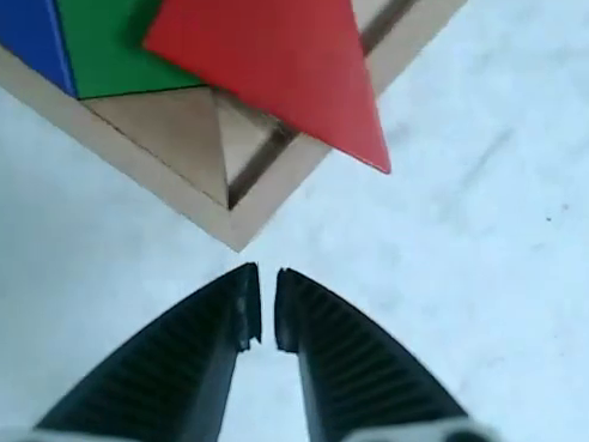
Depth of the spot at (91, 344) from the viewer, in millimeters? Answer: It's about 184 mm away.
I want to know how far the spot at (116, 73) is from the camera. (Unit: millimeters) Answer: 133 mm from the camera.
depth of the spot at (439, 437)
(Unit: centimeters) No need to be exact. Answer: Roughly 8 cm.
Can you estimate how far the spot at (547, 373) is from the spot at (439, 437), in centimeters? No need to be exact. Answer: ~13 cm
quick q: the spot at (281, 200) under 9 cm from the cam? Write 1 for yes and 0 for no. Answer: 0
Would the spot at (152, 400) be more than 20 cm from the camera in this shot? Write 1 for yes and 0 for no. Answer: 0
